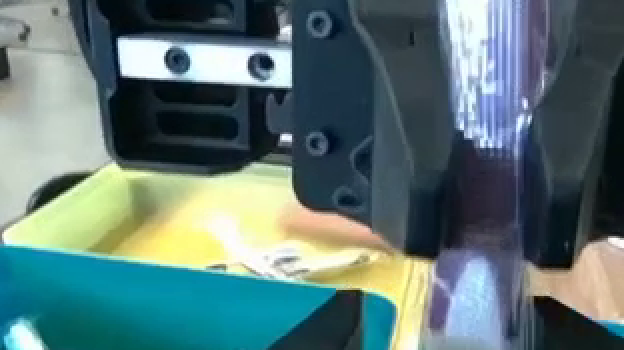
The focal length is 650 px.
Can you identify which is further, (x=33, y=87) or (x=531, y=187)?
(x=33, y=87)

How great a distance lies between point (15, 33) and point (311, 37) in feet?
18.750

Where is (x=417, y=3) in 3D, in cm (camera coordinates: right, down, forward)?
(1.9, -3.1, 11.7)

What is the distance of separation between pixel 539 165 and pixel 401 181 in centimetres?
1.9

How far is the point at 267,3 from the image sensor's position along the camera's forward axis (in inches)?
6.46

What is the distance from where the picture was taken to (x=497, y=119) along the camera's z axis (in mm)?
89

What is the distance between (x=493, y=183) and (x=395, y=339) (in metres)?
0.271

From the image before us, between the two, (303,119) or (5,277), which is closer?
(303,119)

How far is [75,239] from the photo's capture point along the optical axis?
0.496m

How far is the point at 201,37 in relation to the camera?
16.5cm

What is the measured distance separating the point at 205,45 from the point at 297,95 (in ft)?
0.105

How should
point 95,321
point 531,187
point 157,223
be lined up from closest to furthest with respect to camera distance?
point 531,187
point 95,321
point 157,223

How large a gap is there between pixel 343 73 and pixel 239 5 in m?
0.039

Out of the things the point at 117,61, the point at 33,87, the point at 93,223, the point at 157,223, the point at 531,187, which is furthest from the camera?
the point at 33,87

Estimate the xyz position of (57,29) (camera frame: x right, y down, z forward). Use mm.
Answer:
(-1969, -1129, 5405)

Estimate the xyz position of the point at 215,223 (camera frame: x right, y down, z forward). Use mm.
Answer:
(-79, 41, 551)

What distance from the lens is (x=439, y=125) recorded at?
0.090 meters

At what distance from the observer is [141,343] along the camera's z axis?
40.1 centimetres

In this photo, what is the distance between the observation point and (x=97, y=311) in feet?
1.327

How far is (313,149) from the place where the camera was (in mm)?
144

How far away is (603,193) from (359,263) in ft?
1.314

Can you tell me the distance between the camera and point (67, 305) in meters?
0.409
